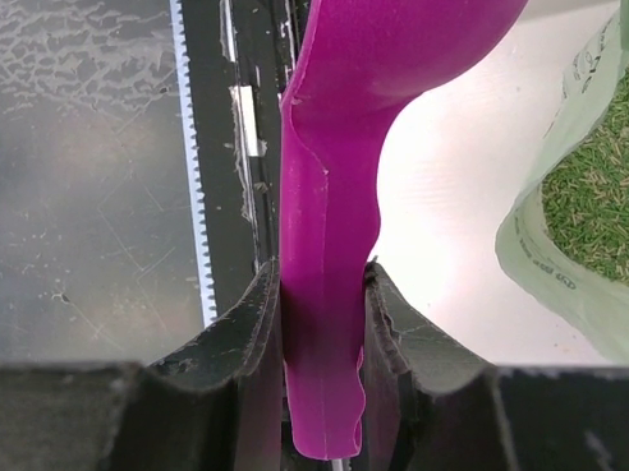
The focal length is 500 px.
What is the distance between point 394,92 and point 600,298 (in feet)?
0.740

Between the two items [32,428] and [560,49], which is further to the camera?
[560,49]

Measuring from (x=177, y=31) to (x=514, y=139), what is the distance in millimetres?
349

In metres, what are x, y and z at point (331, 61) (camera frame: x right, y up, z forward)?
(0.003, 0.030, 0.084)

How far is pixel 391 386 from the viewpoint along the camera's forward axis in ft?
0.248

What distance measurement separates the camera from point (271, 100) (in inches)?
18.87

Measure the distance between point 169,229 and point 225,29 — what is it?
0.209m

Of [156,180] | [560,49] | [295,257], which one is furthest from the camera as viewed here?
[156,180]

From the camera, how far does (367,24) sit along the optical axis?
77mm

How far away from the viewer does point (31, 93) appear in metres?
0.570

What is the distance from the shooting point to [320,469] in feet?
1.506

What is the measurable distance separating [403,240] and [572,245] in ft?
0.509

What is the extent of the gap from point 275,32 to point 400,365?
0.457 meters

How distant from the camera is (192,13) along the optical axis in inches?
19.72

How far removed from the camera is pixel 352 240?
117 mm

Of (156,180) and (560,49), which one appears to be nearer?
(560,49)

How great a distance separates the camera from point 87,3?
54.1cm

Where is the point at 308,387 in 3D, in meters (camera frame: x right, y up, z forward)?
(-0.001, -0.040, 0.135)

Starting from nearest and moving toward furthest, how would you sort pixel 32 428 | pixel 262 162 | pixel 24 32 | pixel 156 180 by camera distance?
1. pixel 32 428
2. pixel 262 162
3. pixel 156 180
4. pixel 24 32

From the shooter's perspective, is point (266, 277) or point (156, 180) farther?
point (156, 180)

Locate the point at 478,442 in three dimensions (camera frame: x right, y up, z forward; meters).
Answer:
(0.014, -0.018, 0.043)

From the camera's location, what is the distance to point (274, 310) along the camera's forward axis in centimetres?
10.6

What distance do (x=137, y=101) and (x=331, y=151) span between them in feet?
1.571
